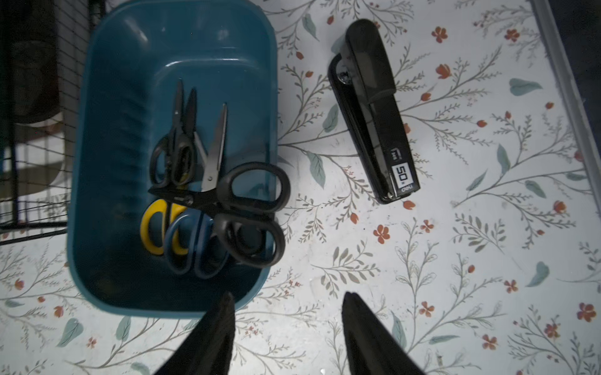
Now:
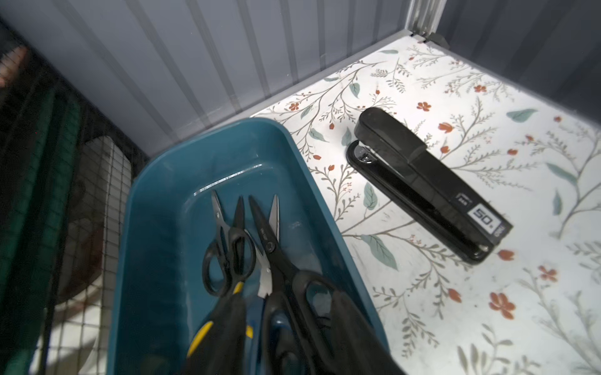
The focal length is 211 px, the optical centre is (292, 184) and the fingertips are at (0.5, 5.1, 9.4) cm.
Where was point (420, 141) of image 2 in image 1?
[392, 83]
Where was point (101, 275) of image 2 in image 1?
[60, 112]
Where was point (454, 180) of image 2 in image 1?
[399, 134]
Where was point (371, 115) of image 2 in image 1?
[362, 30]
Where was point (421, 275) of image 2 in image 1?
[338, 197]
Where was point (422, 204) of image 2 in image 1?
[368, 145]
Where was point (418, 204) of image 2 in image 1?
[365, 143]
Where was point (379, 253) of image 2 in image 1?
[315, 171]
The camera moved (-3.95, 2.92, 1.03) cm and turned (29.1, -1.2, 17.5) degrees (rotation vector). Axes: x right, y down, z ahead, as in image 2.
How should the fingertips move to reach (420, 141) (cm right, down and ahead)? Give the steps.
In image 1: (392, 83)
Lens distortion: small
With the camera's turn undone = (392, 83) rotated by (-29.1, 1.2, -17.5) degrees = (369, 173)
Parallax in x = 369 - 420 = -51 px
Pixels from centre = 369 - 292 = 77 px
Depth = (focal length · move right - pixels from centre · move ahead) / parallax = (211 · (-3.95) - 77 · 1.03) / (-51) = (-833.45 - 79.31) / (-51) = -912.76 / (-51) = 17.9 cm
Right of the camera ≈ 11.0 cm
Down from the camera ≈ -3.4 cm
From the fingertips = (right, down, depth) - fingertips = (11.0, -3.4, 17.9) - (0.5, 5.1, 9.4) = (10.5, -8.5, 8.5) cm
Would the fingertips close on that exact spot? no
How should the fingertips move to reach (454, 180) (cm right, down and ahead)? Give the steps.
In image 1: (399, 134)
Lens distortion: small
With the camera's turn undone = (399, 134) rotated by (-29.1, 1.2, -17.5) degrees = (398, 211)
Parallax in x = 398 - 454 = -56 px
Pixels from centre = 398 - 292 = 106 px
Depth = (focal length · move right - pixels from centre · move ahead) / parallax = (211 · (-3.95) - 106 · 1.03) / (-56) = (-833.45 - 109.18) / (-56) = -942.63 / (-56) = 16.8 cm
Right of the camera = (x - centre x) · depth / focal length = (454 - 292) · 16.8 / 211 = 12.9 cm
Down from the camera = (y - centre y) · depth / focal length = (180 - 184) · 16.8 / 211 = -0.3 cm
From the fingertips = (right, down, depth) - fingertips = (12.9, -0.3, 16.8) - (0.5, 5.1, 9.4) = (12.4, -5.4, 7.4) cm
Would the fingertips close on that exact spot? no
